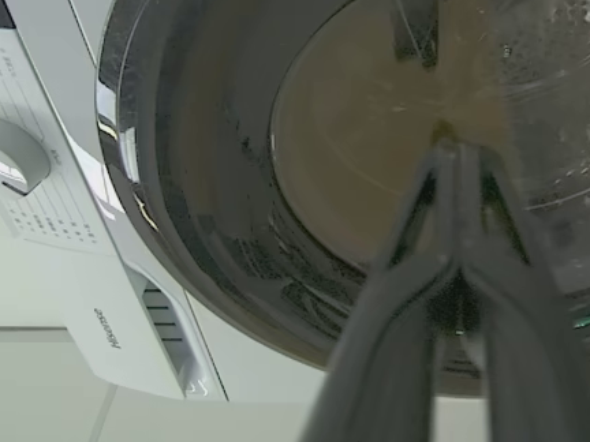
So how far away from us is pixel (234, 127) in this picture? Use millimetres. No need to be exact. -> 416 mm
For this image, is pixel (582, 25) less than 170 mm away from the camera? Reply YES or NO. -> NO
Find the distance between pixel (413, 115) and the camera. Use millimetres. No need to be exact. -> 452 mm
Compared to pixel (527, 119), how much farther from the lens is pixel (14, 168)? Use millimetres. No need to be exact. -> 72 mm
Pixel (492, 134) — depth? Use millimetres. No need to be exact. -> 456 mm
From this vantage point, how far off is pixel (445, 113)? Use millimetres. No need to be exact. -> 449 mm
